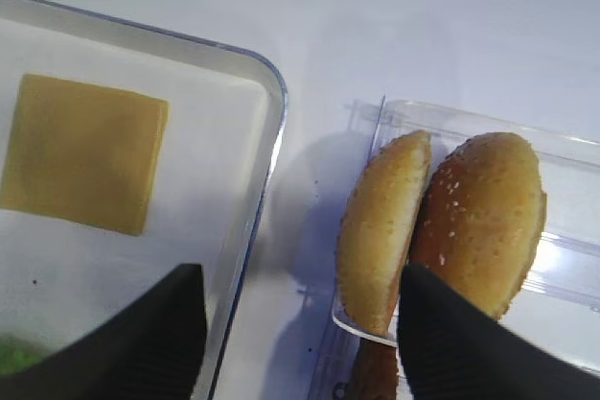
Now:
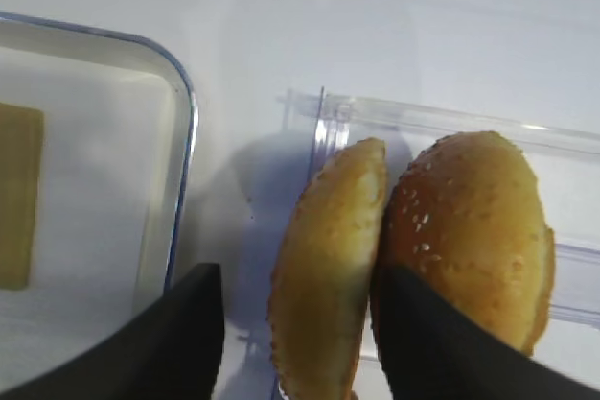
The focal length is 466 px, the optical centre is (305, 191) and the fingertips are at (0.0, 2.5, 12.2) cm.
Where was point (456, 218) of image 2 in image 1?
[478, 183]
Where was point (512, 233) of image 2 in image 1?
[516, 192]
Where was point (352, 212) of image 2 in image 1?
[405, 171]
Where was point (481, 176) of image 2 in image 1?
[498, 156]
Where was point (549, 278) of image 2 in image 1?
[540, 225]
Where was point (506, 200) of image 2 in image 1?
[513, 171]
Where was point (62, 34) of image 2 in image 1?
[195, 46]
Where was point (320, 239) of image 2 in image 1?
[382, 187]
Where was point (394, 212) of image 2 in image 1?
[433, 186]
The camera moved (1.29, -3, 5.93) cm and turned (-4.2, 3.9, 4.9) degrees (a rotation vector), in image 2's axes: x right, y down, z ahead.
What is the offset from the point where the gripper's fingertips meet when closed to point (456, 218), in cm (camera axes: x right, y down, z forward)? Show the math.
In image 1: (478, 183)
Lens distortion: small
Without the rotation = (478, 183) rotated by (4.2, -3.9, -4.9) degrees = (441, 136)
Shift in y = 136 - 218 = -82 px
Pixels from centre = 136 - 191 = -55 px
Depth = (focal length * move down - pixels from centre * move ahead) / shift = (466 * (-3) - (-55) * 5.93) / (-82) = (-1398 - (-326.15)) / (-82) = -1071.85 / (-82) = 13.1 cm
Right of the camera = (x - centre x) * depth / focal length = (456 - 305) * 13.1 / 466 = 4.2 cm
Down from the camera = (y - centre y) * depth / focal length = (218 - 191) * 13.1 / 466 = 0.8 cm
Offset = (right, down, depth) - fingertips = (4.2, 0.8, 13.1) - (0.0, 2.5, 12.2) = (4.2, -1.7, 0.9) cm
Would the fingertips close on that exact spot? maybe
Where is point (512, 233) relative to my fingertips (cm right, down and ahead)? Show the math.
In image 1: (516, 192)
Lens distortion: small
Without the rotation = (516, 192) rotated by (4.2, -3.9, -4.9) degrees = (478, 142)
Shift in y = 142 - 233 = -91 px
Pixels from centre = 142 - 191 = -49 px
Depth = (focal length * move down - pixels from centre * move ahead) / shift = (466 * (-3) - (-49) * 5.93) / (-91) = (-1398 - (-290.57)) / (-91) = -1107.43 / (-91) = 12.2 cm
Right of the camera = (x - centre x) * depth / focal length = (512 - 305) * 12.2 / 466 = 5.4 cm
Down from the camera = (y - centre y) * depth / focal length = (233 - 191) * 12.2 / 466 = 1.1 cm
Offset = (right, down, depth) - fingertips = (5.4, 1.1, 12.2) - (0.0, 2.5, 12.2) = (5.4, -1.4, 0.0) cm
Would the fingertips close on that exact spot? no
